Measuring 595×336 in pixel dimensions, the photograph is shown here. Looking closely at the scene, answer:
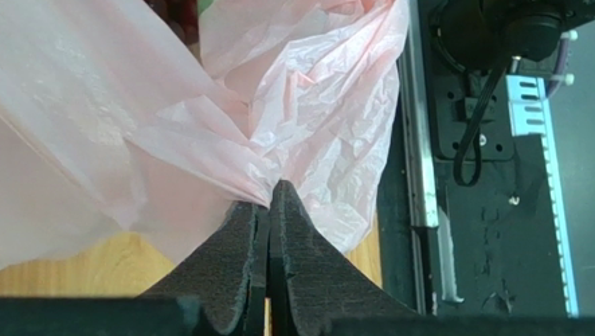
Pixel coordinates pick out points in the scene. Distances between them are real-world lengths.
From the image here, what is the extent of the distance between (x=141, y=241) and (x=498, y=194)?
272 millimetres

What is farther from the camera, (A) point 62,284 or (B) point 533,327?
(A) point 62,284

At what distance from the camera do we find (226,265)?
0.092 metres

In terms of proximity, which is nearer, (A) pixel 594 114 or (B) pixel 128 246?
(B) pixel 128 246

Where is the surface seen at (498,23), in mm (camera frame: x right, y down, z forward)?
(132, -95, 381)

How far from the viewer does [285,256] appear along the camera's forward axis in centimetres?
9.6

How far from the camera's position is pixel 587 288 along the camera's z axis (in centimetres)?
47.6

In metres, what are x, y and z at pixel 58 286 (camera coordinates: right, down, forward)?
(-0.143, 0.070, 0.344)

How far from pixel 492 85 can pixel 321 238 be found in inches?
14.39

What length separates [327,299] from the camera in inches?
3.13

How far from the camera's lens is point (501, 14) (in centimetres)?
37.0

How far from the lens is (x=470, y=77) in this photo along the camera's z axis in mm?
454

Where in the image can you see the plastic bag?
[55,38]

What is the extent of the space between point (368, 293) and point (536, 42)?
0.336m

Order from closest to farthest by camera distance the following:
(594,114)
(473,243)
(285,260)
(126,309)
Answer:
(126,309), (285,260), (473,243), (594,114)

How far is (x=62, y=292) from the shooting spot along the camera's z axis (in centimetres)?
34.5

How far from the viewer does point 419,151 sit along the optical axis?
0.447 meters

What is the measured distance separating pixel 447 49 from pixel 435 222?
13.3 cm
